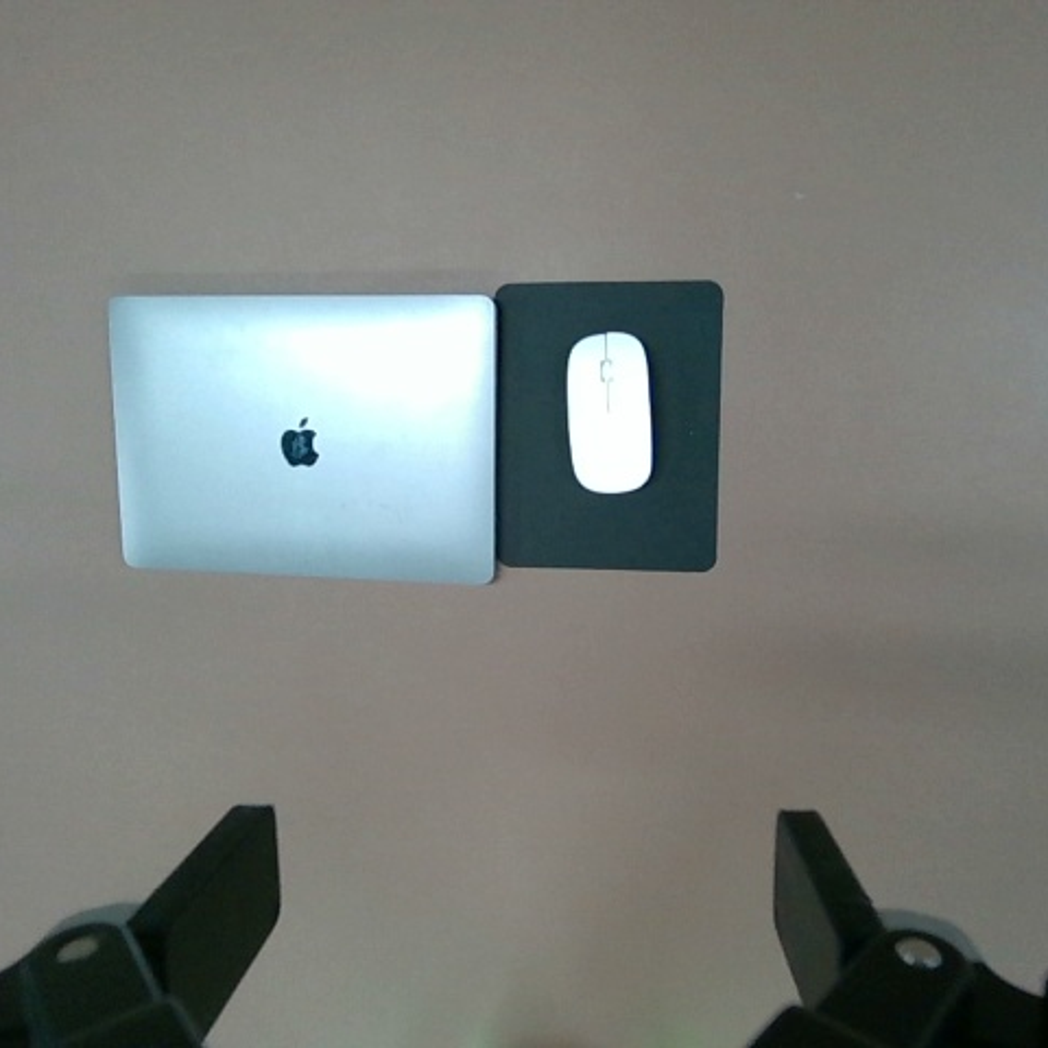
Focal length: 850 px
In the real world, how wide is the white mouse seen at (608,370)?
5.7 cm
